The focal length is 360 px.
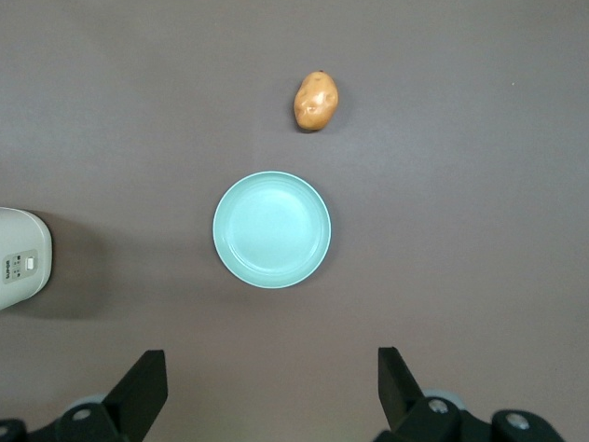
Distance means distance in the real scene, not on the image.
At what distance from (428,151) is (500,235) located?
0.196 m

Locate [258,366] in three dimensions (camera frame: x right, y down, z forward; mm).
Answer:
(-65, 265, 650)

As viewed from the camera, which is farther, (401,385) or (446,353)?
(446,353)

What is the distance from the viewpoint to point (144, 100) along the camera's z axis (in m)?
0.615

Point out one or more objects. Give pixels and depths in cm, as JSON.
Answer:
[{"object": "mint-green plate", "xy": [272, 229], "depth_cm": 61.9}, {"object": "rice cooker", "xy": [20, 268], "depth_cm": 54.9}]

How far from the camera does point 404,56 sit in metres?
0.599

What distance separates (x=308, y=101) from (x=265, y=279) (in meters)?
0.303

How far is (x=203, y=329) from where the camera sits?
0.647 meters

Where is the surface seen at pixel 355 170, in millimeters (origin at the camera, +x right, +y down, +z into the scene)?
(105, -87, 617)

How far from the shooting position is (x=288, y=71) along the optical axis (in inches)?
23.84

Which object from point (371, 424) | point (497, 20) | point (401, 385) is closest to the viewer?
point (401, 385)

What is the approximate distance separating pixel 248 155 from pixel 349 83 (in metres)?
0.211

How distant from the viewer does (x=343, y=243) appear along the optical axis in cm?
62.8

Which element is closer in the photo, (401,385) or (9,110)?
(401,385)

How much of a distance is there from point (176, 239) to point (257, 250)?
14.6 cm

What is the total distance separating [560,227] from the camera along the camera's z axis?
617mm

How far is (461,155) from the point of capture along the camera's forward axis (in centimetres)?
61.1

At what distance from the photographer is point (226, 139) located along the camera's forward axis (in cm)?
61.7
